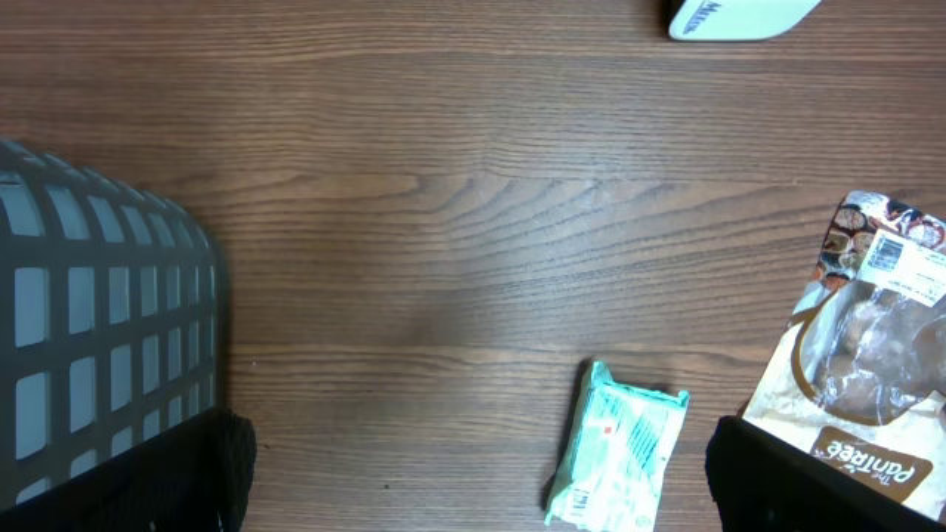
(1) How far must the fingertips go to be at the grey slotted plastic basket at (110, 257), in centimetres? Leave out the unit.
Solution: 18.2
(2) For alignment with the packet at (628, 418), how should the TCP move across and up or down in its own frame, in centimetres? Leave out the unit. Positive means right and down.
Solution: [10.5, 16.3]
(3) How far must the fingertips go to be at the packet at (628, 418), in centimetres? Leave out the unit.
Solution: 26.2
